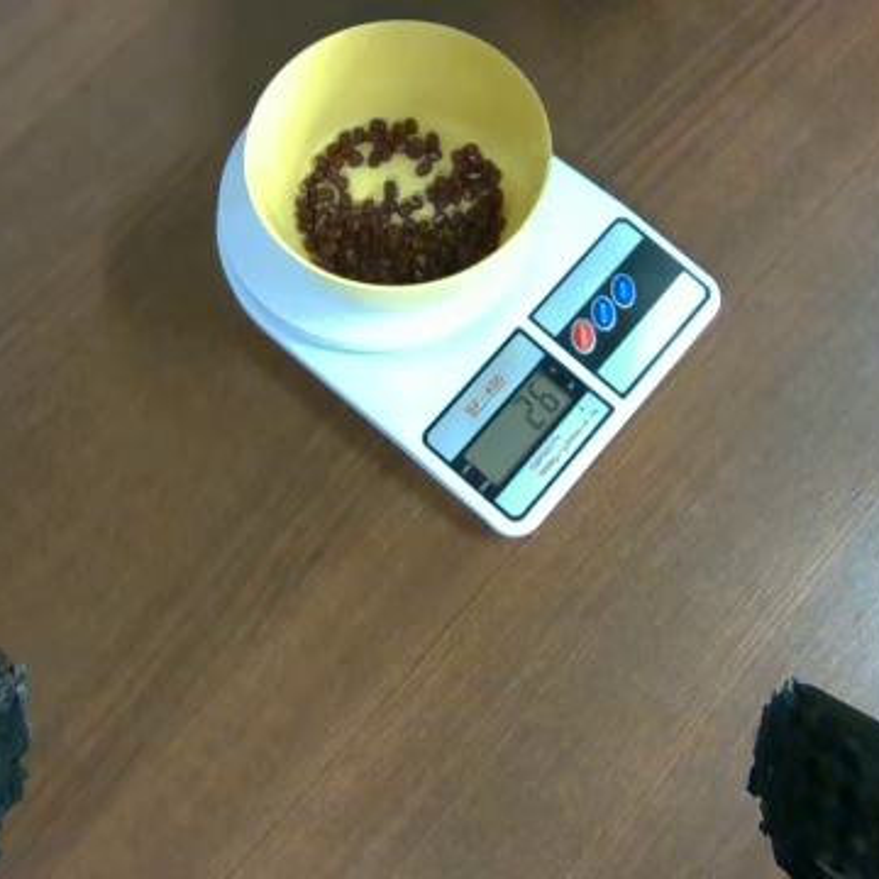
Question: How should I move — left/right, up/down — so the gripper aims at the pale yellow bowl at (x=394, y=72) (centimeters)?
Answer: The lateral and vertical move bringing the gripper in line with the pale yellow bowl at (x=394, y=72) is 0.4 cm left and 6.5 cm up.

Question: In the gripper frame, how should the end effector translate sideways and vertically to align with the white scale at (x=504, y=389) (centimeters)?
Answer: The in-plane displacement from the gripper axis to the white scale at (x=504, y=389) amounts to 4.4 cm right and 6.0 cm down.

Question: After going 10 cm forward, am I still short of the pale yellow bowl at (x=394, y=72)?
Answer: Yes

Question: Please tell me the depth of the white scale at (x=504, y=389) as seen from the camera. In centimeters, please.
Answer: From where the picture was taken, the white scale at (x=504, y=389) is about 34.7 cm away.

